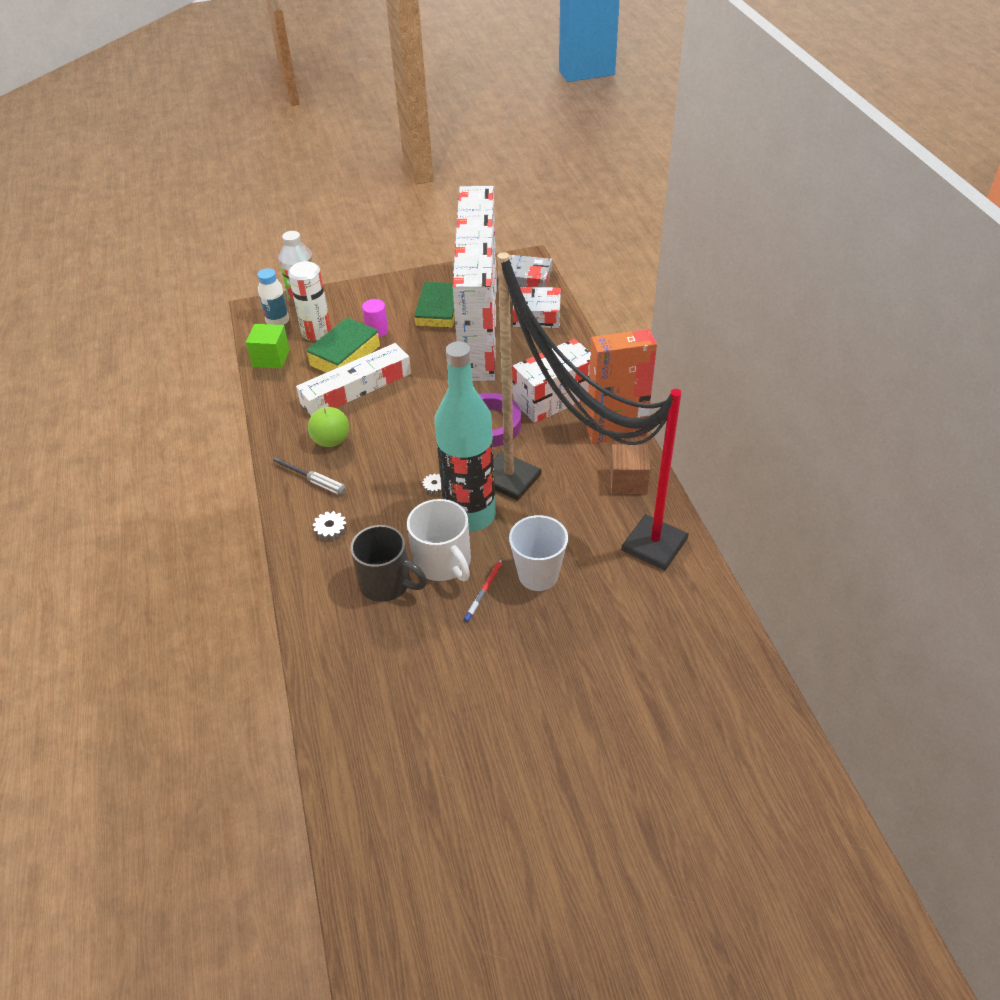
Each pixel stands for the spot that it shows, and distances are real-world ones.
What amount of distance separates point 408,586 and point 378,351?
492 mm

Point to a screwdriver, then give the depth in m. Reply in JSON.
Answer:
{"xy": [316, 478], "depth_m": 1.439}

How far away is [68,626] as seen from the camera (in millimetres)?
2354

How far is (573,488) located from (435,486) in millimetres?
207

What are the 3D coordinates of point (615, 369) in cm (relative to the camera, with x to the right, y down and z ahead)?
(16.8, -19.0, 139.5)

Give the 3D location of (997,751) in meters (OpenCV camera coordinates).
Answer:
(0.649, 0.328, 1.249)

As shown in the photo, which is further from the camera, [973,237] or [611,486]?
[611,486]

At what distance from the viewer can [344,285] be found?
5.938 ft

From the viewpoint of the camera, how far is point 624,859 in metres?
1.049

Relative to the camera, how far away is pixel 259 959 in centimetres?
181.1

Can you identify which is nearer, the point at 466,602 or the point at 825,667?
the point at 466,602

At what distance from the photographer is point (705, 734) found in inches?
45.25

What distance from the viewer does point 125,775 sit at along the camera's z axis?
207.7cm

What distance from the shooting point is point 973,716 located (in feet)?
4.211

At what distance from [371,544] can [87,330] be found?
230.4 cm

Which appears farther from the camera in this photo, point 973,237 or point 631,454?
point 631,454

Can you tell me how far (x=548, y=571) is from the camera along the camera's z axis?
49.80 inches

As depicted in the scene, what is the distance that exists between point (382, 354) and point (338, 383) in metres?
0.098
